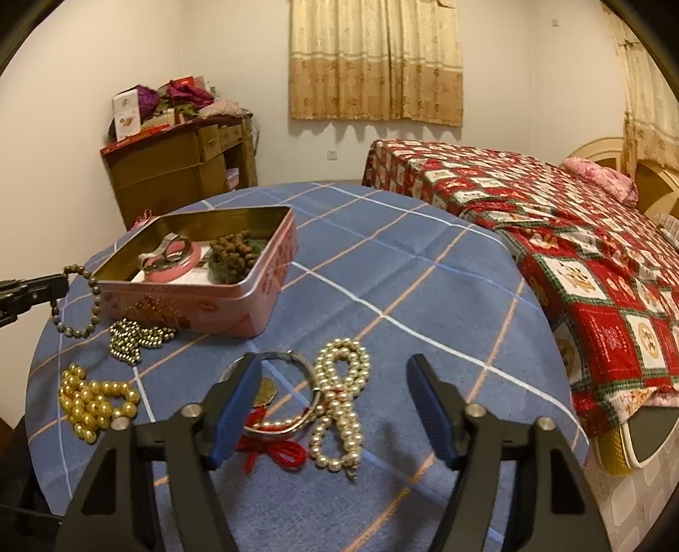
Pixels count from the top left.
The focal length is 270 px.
What is the distance between the camera and pixel (297, 218)? About 14.2 inches.
Out of pixel (324, 163) and pixel (539, 286), which one is the farther away? Pixel (324, 163).
What's the depth of pixel (266, 116) in this frame? About 74.2 inches.
Of the two, pixel (346, 424) and pixel (388, 280), which one is farther back? Pixel (388, 280).
what depth is pixel (542, 351) at About 5.9 inches.
Pixel (266, 116) to pixel (346, 424), how far? About 92.7 inches.
